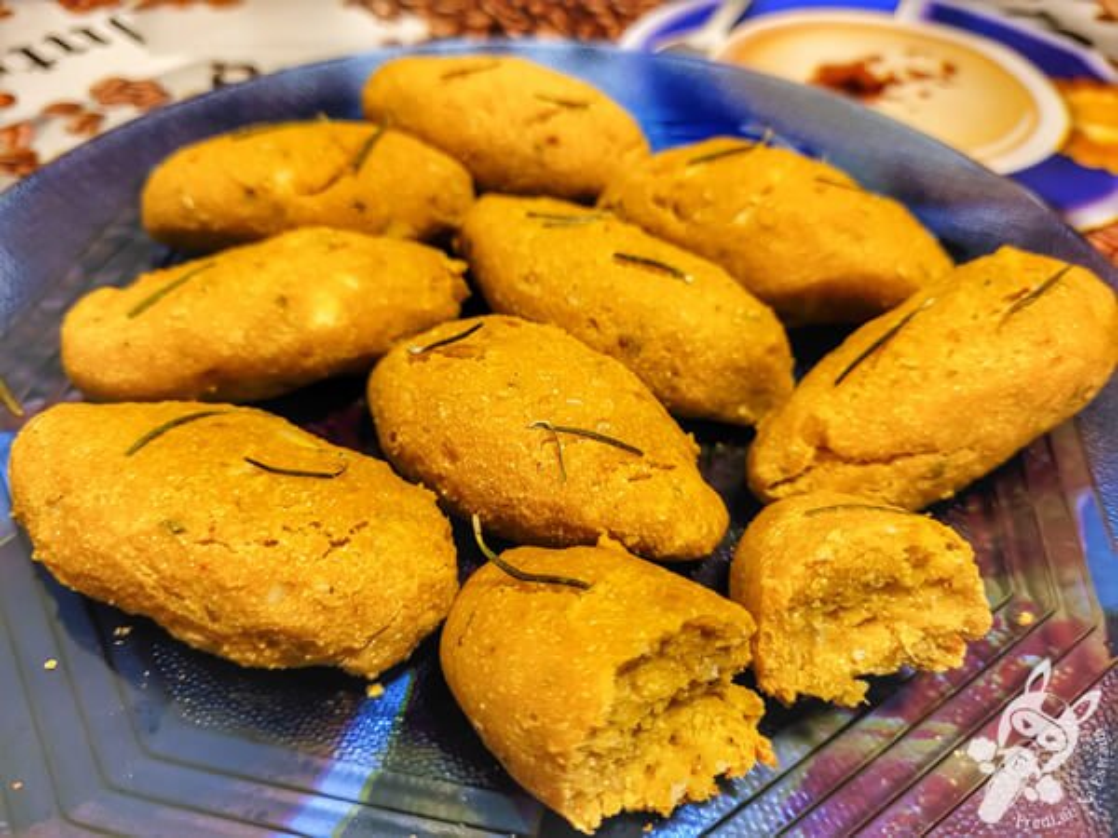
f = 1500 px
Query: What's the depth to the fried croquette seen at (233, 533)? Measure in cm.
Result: 24.3 cm
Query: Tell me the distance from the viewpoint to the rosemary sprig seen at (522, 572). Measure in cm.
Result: 24.2 cm
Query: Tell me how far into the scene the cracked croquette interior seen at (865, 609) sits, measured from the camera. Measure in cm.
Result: 25.2 cm
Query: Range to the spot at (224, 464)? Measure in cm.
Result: 25.1 cm
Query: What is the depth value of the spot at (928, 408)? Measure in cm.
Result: 26.7 cm
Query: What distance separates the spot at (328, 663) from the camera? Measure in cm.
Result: 24.6 cm
